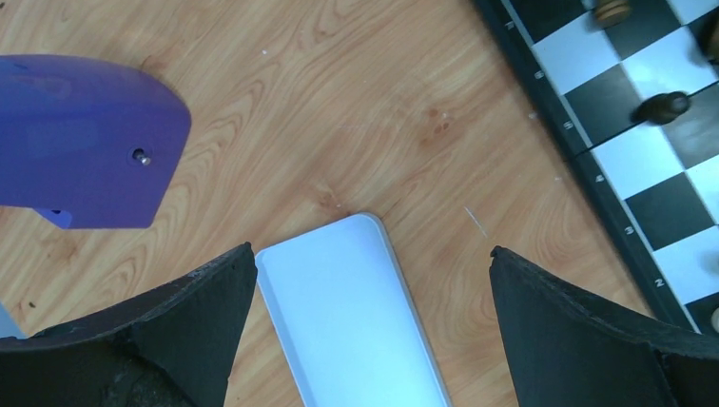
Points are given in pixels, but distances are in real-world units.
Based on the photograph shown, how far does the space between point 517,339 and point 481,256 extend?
0.455 feet

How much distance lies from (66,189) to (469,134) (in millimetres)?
252

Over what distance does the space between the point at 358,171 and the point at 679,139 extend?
0.592ft

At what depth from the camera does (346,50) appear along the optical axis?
0.27 meters

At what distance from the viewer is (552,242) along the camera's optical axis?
240mm

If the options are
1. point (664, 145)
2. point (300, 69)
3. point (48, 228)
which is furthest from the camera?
point (48, 228)

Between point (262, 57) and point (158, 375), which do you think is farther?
point (262, 57)

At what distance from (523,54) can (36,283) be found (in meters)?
0.45

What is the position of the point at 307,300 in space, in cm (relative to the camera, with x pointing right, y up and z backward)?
(-3.7, -7.0, -29.5)

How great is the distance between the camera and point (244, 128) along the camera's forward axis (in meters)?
0.30

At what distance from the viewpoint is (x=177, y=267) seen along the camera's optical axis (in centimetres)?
33.4

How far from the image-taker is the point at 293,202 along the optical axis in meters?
0.29

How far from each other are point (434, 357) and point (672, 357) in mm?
226

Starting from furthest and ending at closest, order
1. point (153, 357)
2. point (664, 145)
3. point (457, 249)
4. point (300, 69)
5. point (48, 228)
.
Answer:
point (48, 228)
point (300, 69)
point (457, 249)
point (664, 145)
point (153, 357)

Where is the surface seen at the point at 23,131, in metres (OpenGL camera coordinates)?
(-0.177, 0.038, -0.222)

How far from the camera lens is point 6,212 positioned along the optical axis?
39.2cm

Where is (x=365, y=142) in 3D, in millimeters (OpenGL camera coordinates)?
(4, 40, -273)

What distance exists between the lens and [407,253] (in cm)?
27.0

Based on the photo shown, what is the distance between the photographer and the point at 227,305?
0.12 metres

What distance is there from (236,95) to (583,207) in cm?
24.3

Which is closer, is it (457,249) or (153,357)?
(153,357)

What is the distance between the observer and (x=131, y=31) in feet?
1.07

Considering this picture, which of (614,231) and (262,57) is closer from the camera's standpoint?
(614,231)
